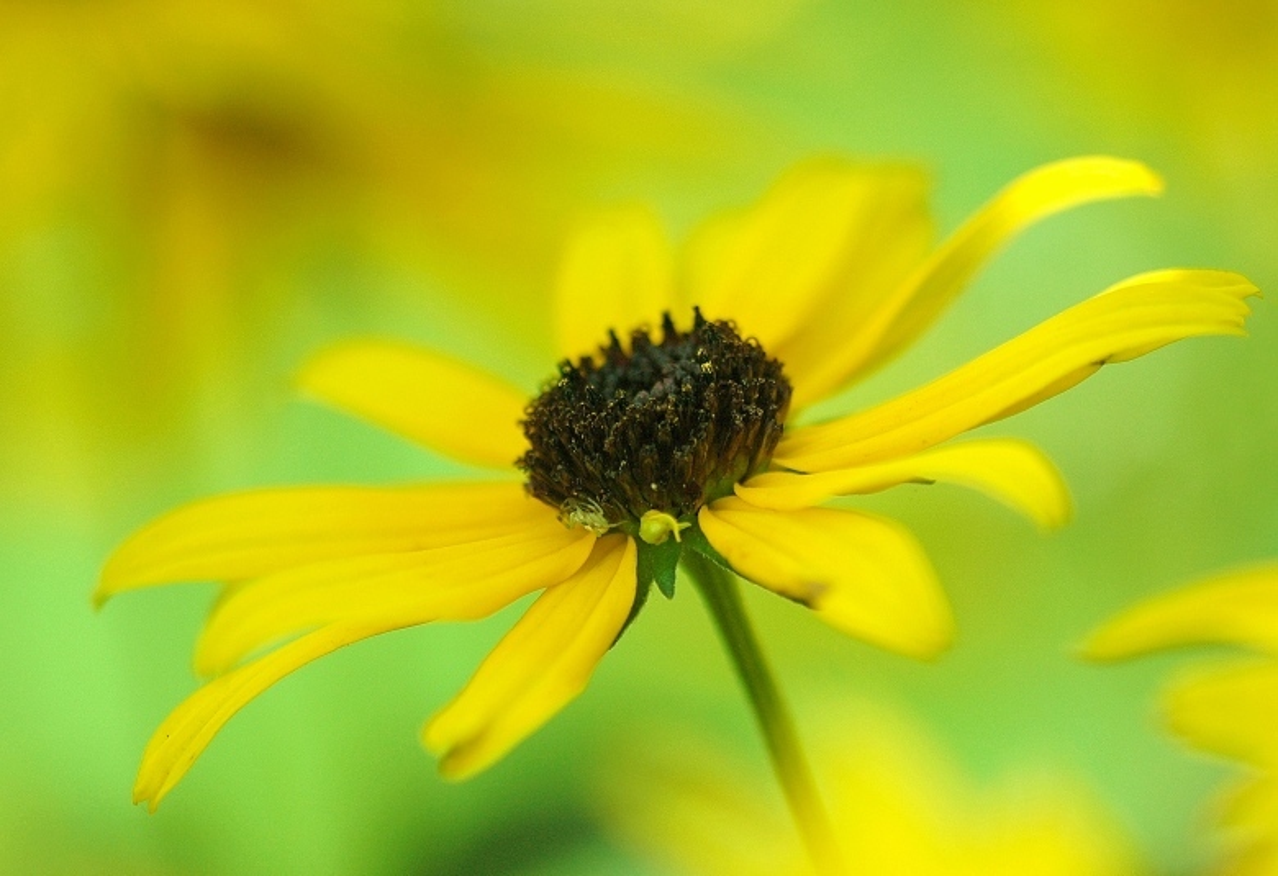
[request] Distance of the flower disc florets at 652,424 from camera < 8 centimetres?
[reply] No
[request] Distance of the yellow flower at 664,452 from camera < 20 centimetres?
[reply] Yes
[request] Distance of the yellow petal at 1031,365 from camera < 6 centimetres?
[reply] No
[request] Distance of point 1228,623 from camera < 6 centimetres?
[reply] No
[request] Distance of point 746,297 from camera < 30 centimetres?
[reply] Yes
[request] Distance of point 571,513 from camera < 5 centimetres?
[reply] No
